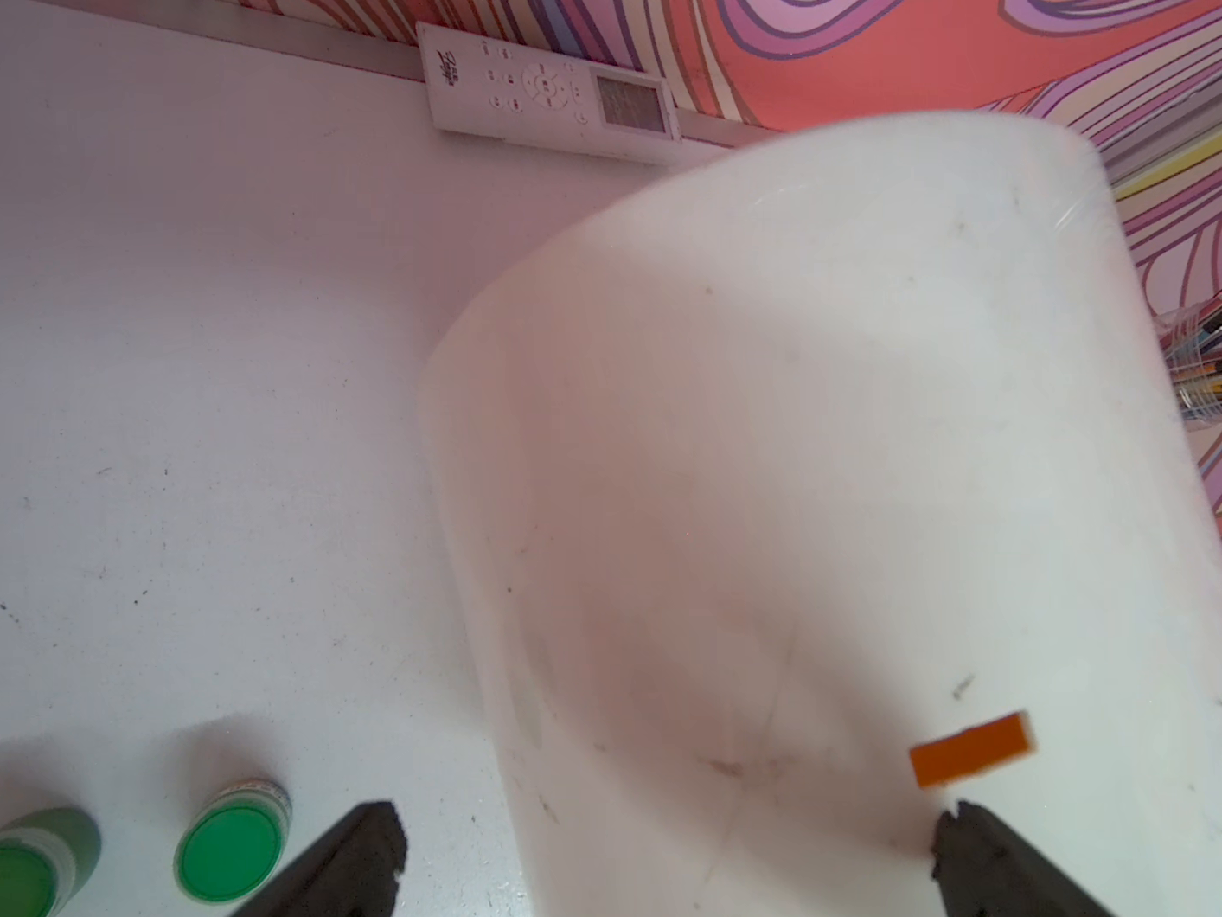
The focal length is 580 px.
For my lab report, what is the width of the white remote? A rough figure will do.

56 millimetres

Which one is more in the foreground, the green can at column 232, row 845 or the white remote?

the green can

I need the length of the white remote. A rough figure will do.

152 millimetres

